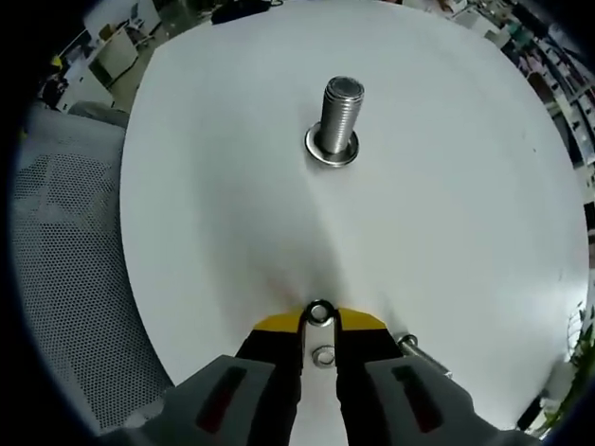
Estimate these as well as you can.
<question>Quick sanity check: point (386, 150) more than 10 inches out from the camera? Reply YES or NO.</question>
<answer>NO</answer>
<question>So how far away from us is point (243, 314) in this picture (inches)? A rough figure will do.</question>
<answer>5</answer>
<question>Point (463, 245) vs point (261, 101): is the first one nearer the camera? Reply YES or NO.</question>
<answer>YES</answer>
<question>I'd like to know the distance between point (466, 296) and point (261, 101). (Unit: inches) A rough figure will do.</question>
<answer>10</answer>
